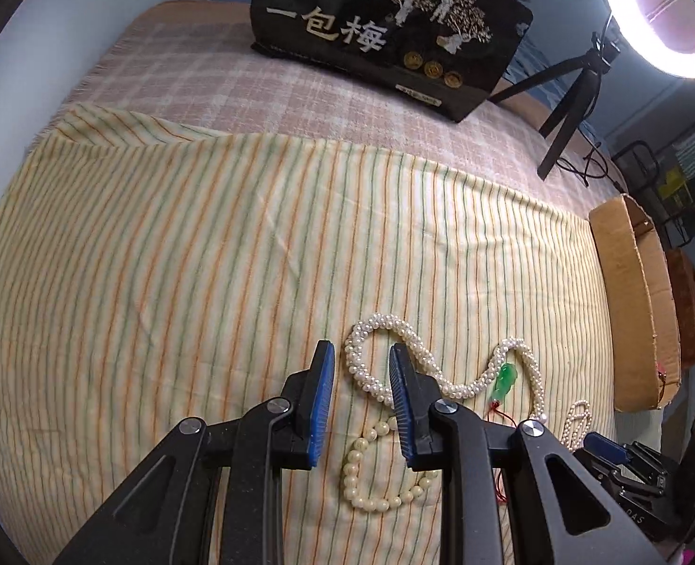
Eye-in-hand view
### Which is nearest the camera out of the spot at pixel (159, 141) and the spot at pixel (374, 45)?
spot at pixel (159, 141)

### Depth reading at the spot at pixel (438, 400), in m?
0.080

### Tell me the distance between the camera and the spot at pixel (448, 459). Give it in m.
0.060

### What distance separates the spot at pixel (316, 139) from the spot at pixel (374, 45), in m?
0.112

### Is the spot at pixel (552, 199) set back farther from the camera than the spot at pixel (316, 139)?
Yes

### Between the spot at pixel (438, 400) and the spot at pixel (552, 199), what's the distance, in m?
0.295

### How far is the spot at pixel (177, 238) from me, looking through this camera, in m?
0.140

